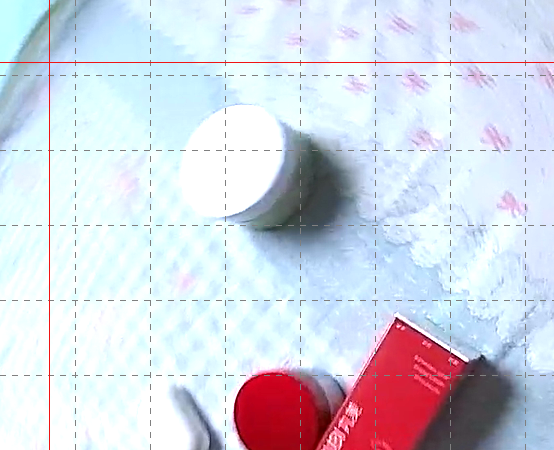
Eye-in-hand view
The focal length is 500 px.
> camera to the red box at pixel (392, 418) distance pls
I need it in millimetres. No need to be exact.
210 mm.
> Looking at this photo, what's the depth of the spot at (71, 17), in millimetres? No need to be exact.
489 mm.
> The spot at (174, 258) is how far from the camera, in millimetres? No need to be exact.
346 mm.
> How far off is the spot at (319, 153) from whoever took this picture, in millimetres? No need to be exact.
301 mm.
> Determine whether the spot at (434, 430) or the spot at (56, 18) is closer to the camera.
The spot at (434, 430).
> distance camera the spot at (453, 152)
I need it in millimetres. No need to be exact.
258 mm.
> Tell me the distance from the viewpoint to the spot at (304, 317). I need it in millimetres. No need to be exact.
285 mm.
